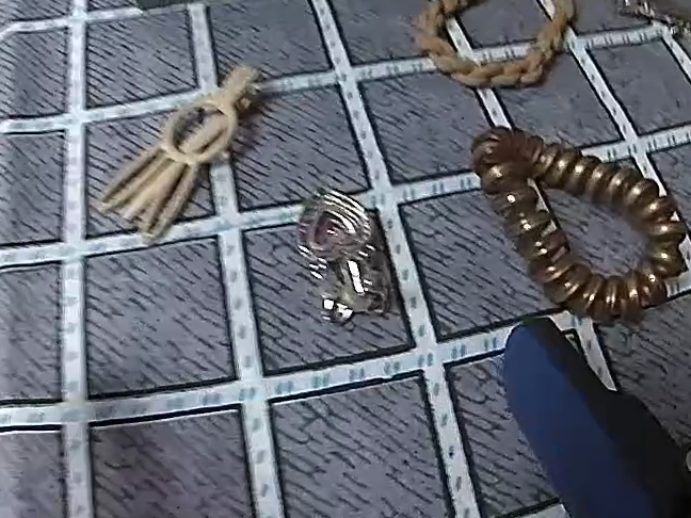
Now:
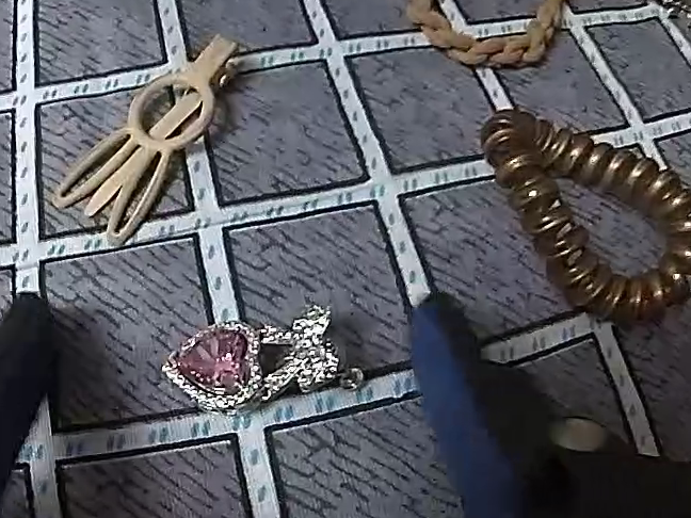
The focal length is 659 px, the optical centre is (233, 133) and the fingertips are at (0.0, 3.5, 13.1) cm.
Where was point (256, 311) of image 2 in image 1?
[265, 301]
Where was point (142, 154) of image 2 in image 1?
[173, 166]
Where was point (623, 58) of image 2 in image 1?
[622, 76]
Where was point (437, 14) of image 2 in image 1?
[444, 41]
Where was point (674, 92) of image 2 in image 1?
[671, 107]
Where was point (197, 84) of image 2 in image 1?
[224, 107]
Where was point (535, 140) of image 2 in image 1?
[524, 153]
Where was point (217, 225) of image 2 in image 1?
[235, 227]
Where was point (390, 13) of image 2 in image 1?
[401, 41]
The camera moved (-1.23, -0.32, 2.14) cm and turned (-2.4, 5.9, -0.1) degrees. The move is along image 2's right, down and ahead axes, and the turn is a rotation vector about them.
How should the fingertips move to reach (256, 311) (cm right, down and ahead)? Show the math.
In image 1: (265, 301)
Lens distortion: small
Without the rotation = (265, 301) rotated by (2.4, -5.9, 0.1) degrees = (197, 272)
Parallax in x = 197 - 256 = -59 px
Pixels from centre = 197 - 233 = -36 px
Depth = (focal length × move right - pixels from centre × move ahead) / parallax = (659 × (-1.23) - (-36) × 2.14) / (-59) = (-810.57 - (-77.04)) / (-59) = -733.53 / (-59) = 12.4 cm
Right of the camera = (x - centre x) × depth / focal length = (256 - 233) × 12.4 / 659 = 0.4 cm
Down from the camera = (y - centre y) × depth / focal length = (311 - 133) × 12.4 / 659 = 3.3 cm
From the fingertips = (right, down, depth) - fingertips = (0.4, 3.3, 12.4) - (0.0, 3.5, 13.1) = (0.4, -0.2, -0.7) cm
Between the fingers? yes
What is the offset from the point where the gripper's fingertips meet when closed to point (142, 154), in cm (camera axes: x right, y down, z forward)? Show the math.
In image 1: (173, 166)
Lens distortion: small
Without the rotation = (173, 166) rotated by (2.4, -5.9, 0.1) degrees = (104, 138)
Parallax in x = 104 - 142 = -38 px
Pixels from centre = 104 - 233 = -129 px
Depth = (focal length × move right - pixels from centre × move ahead) / parallax = (659 × (-1.23) - (-129) × 2.14) / (-38) = (-810.57 - (-276.06)) / (-38) = -534.51 / (-38) = 14.1 cm
Right of the camera = (x - centre x) × depth / focal length = (142 - 233) × 14.1 / 659 = -1.9 cm
Down from the camera = (y - centre y) × depth / focal length = (154 - 133) × 14.1 / 659 = 0.4 cm
From the fingertips = (right, down, depth) - fingertips = (-1.9, 0.4, 14.1) - (0.0, 3.5, 13.1) = (-1.9, -3.1, 1.0) cm
Between the fingers? no
